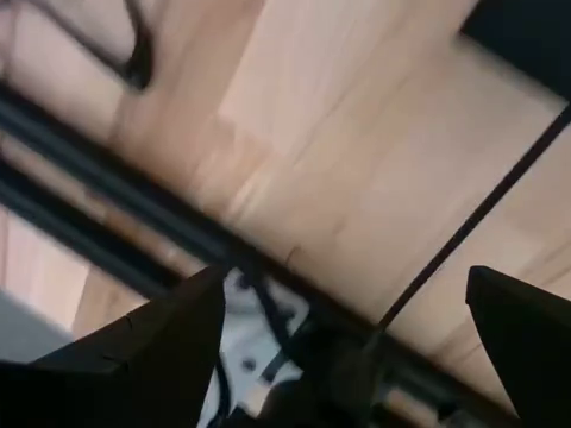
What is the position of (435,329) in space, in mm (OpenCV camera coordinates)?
(87, 67, 216)

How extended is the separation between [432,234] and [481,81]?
7.7cm

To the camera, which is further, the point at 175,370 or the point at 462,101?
the point at 462,101

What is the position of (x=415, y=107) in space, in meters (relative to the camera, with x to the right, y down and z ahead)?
(0.060, -0.049, 0.174)

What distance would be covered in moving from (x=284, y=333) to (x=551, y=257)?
146 mm

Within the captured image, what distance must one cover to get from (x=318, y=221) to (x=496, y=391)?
14.9 centimetres

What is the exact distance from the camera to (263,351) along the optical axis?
231 millimetres

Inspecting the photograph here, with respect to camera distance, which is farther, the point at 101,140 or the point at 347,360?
the point at 101,140

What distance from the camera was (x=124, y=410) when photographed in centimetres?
6.2

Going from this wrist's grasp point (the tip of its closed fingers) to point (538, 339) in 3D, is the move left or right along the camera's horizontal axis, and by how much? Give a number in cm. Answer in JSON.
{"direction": "right", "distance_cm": 3.3}

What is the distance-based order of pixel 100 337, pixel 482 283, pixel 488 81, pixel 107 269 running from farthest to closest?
1. pixel 107 269
2. pixel 488 81
3. pixel 482 283
4. pixel 100 337

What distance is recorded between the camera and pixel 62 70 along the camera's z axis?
0.745 feet

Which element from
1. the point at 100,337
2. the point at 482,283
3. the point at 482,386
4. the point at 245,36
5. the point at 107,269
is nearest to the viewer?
the point at 100,337

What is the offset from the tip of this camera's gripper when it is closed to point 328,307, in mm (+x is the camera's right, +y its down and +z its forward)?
(6, 33, 111)

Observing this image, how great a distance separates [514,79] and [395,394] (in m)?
0.19

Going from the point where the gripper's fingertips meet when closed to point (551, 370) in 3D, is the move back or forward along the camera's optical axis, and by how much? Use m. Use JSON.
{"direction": "back", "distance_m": 0.037}

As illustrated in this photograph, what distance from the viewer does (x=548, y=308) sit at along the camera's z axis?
0.07 m

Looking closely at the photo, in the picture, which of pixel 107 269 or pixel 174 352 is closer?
pixel 174 352

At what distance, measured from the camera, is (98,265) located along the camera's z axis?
0.846 ft

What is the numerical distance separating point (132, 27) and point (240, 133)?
7.6 centimetres

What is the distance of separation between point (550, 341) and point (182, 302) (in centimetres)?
7.4

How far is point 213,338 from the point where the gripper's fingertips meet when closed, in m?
0.04

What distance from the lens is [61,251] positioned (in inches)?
11.22

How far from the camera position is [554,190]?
0.17m

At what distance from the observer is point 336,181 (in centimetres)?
20.0

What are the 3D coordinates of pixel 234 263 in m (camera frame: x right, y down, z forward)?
(-0.028, 0.028, 0.220)

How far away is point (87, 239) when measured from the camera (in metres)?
0.25
